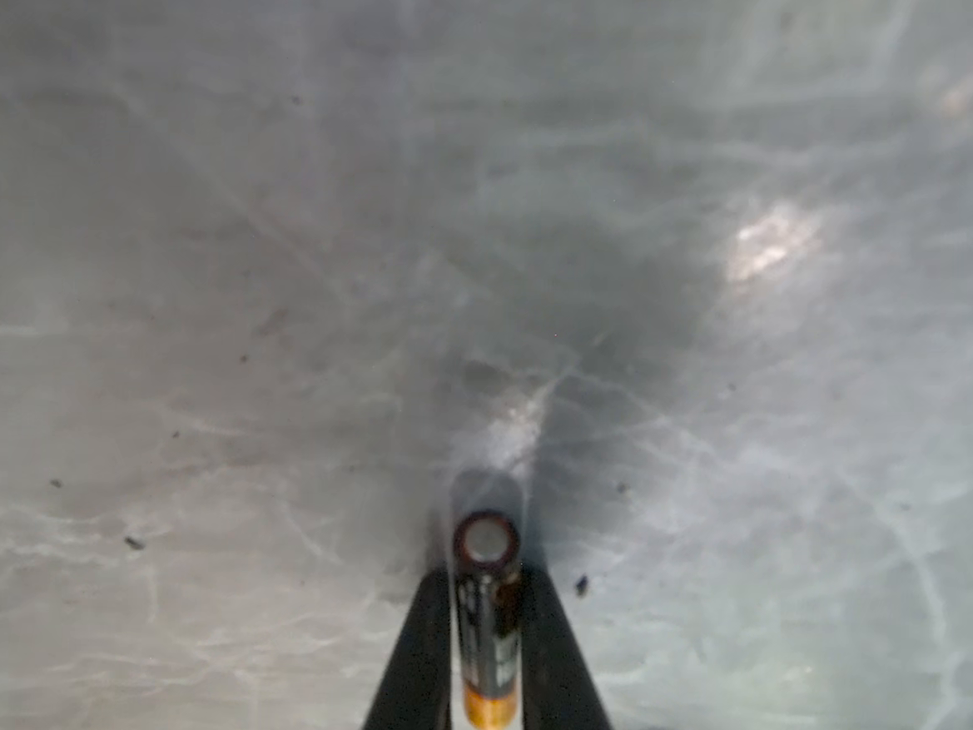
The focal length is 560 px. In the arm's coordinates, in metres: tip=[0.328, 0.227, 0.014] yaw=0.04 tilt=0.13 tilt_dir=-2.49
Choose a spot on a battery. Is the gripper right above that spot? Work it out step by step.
Battery: at (484, 536)
Going straight down, the gripper lands at: (490, 604)
Error right in the picture ≈ 0.000 m
Error up in the picture ≈ 0.015 m
Picture right, in the arm's axes = (cos(yaw), sin(yaw)) = (cos(0.04), sin(0.04)) = (0.999, 0.040)
Picture up, in the arm's axes = (-sin(yaw), cos(yaw)) = (-0.040, 0.999)
Move = error right × picture right + error up × picture up = 0.000 × (0.999, 0.040) + 0.015 × (-0.040, 0.999) = (-0.001, 0.015) m
New position = tip + move = (0.328, 0.227) + (-0.001, 0.015) = (0.327, 0.242) m
Length of the move = √((-0.001)² + 0.015²) = 0.015 m
Lined up (within 0.02 m)? 0.015 < 0.02, so yes
